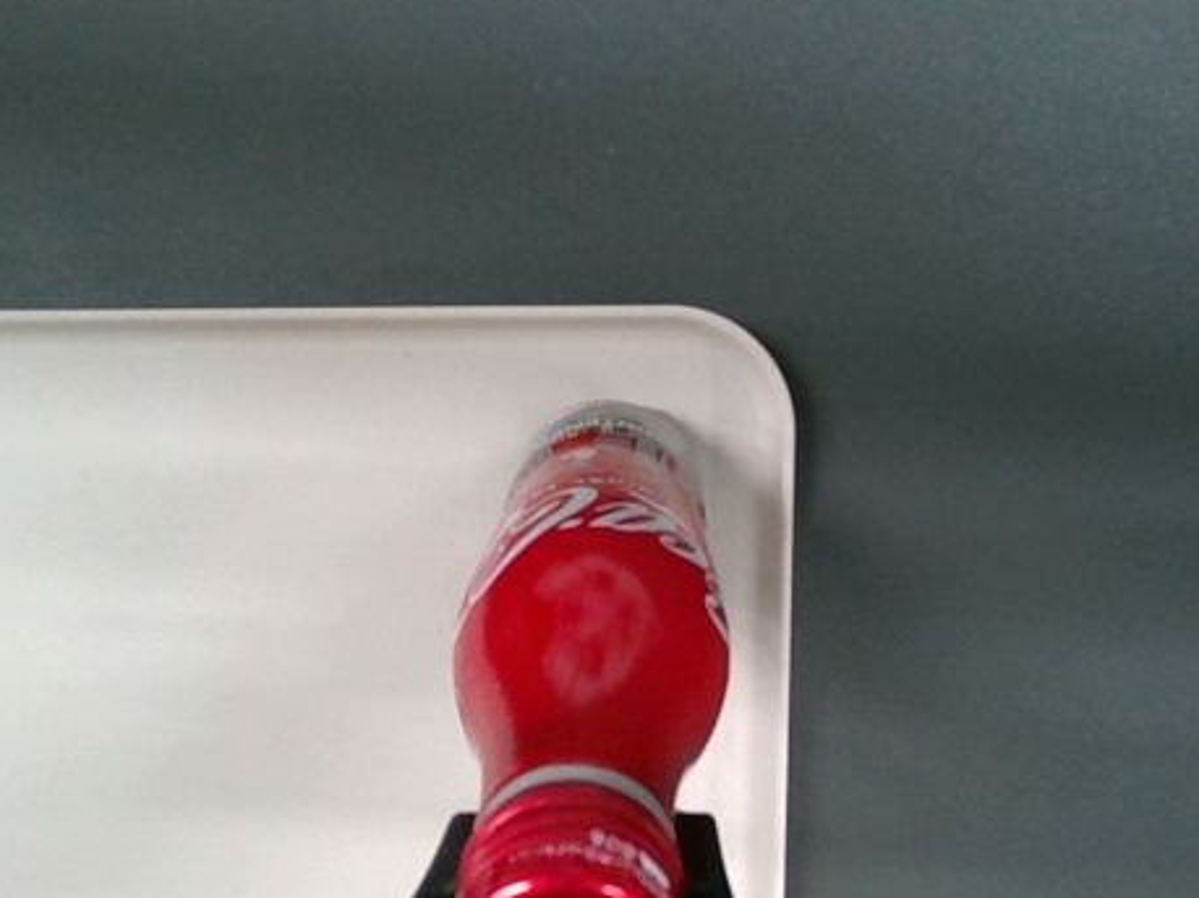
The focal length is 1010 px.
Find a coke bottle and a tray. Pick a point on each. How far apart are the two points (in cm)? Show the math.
Coke bottle: at (589, 640), depth ≈ 15.5 cm
Tray: at (152, 552), depth ≈ 30.7 cm
Gap in the image plane ≈ 14.1 cm
Depth gap = 30.7 - 15.5 = 15.2 cm
Distance = sqrt(gap in the image plane^2 + depth gap^2) = sqrt(14.1^2 + 15.2^2) = 20.7 cm
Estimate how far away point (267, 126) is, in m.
0.290
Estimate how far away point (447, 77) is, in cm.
28.6
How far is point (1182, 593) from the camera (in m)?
0.292
